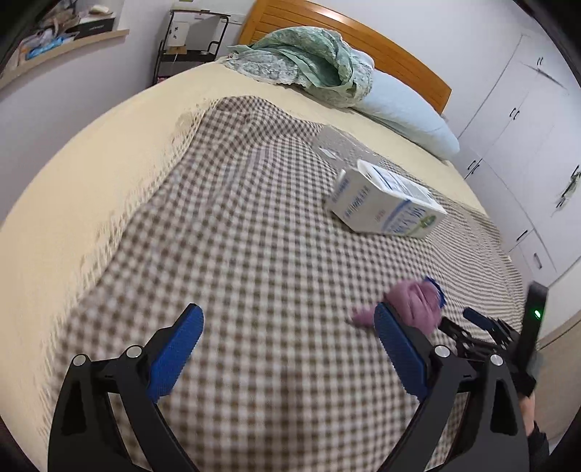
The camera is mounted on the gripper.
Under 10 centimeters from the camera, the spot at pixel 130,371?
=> yes
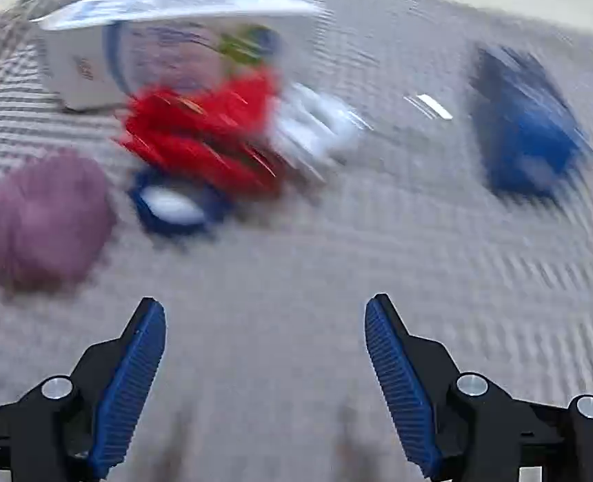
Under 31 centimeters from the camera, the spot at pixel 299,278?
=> yes
